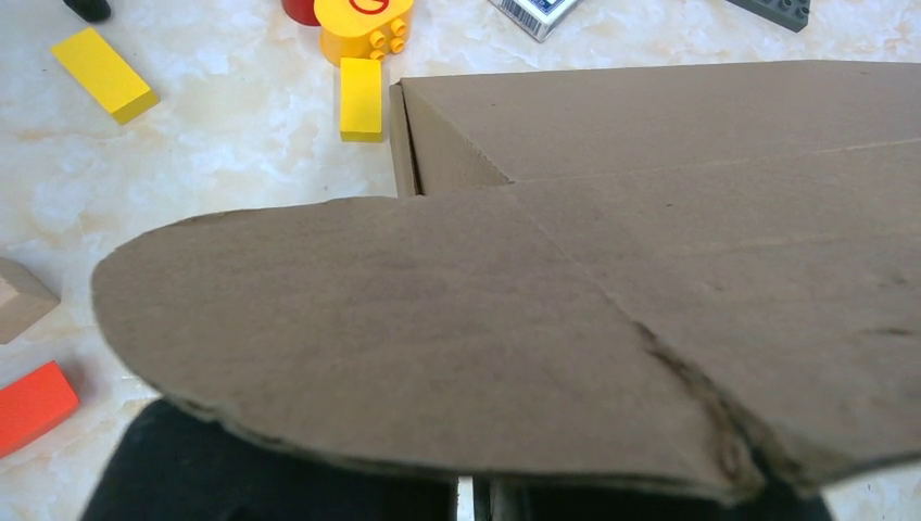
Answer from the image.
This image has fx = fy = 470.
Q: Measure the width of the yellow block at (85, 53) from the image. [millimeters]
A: around 24 millimeters
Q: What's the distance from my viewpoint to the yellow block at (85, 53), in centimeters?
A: around 25.5 centimeters
